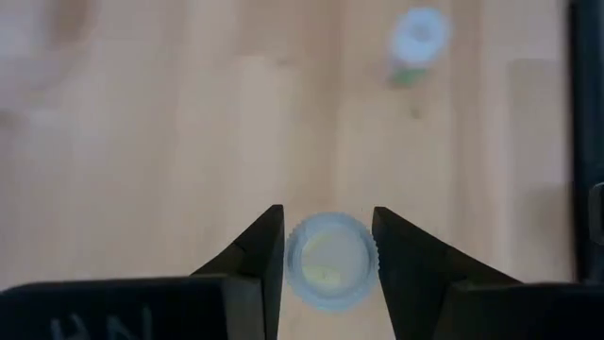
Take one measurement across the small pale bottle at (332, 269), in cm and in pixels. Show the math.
True size ≈ 3.2 cm
Edges: (332, 212), (332, 310)
Size in the image = 310 - 212 = 98 px
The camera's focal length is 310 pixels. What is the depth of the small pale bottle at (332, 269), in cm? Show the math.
Depth = focal length · true size / size in the image = 310 · 3.2 / 98 = 10.1 cm
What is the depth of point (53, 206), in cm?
26.2
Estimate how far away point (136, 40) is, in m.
0.281
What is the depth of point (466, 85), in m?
0.262
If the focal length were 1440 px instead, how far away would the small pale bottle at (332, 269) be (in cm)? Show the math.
Depth = focal length · true size / size in the image = 1440 · 3.2 / 98 = 47.0 cm
